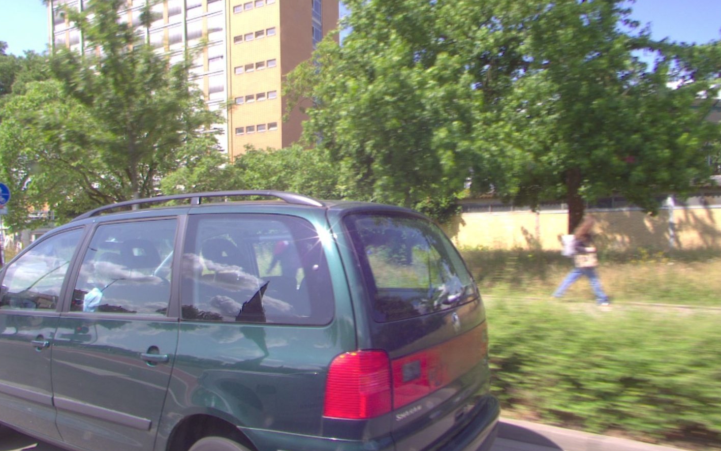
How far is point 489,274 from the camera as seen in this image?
290 centimetres

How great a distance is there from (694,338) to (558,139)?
11776 mm

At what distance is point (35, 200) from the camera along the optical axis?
16781 millimetres

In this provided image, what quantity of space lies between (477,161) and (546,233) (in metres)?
12.5

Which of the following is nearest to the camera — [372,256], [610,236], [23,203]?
[372,256]

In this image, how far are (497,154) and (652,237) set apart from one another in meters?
13.2

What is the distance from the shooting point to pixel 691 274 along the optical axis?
9976 millimetres

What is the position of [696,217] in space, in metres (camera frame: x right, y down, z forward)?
(13.72, -0.28, 20.96)

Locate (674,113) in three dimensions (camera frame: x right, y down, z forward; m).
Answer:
(7.50, -2.56, 12.31)

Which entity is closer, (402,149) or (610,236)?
(402,149)

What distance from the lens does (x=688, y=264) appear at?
1236 cm

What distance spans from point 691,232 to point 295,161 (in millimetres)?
16414

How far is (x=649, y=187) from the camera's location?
45.7ft

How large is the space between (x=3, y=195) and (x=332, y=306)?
13.5 m

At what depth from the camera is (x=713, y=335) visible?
3.93m

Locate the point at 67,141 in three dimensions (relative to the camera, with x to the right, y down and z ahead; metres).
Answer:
(-4.58, -1.26, 7.67)

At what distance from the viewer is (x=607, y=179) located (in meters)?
12.9

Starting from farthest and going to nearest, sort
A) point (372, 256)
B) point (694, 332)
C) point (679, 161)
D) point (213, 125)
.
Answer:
point (679, 161)
point (213, 125)
point (694, 332)
point (372, 256)

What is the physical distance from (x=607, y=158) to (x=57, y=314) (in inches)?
470

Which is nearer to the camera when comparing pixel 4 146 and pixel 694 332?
pixel 694 332

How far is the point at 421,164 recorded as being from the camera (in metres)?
10.8

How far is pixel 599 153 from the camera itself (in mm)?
11872

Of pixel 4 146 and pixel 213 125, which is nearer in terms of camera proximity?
pixel 213 125
